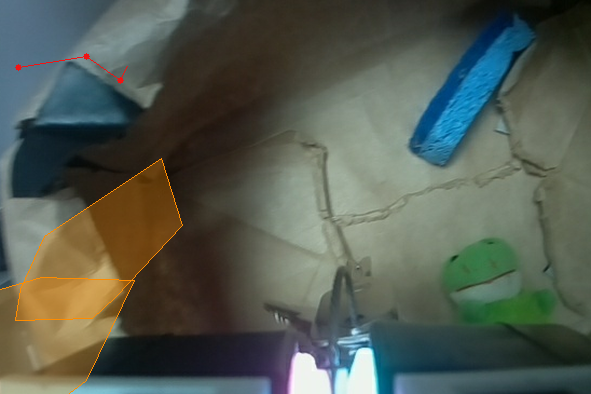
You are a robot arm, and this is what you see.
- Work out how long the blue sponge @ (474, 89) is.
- It's 7.5 cm long.
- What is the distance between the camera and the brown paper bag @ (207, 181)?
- I'd say 19.8 cm.
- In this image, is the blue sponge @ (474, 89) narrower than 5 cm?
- yes
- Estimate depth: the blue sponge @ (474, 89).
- I'd estimate 15.6 cm.
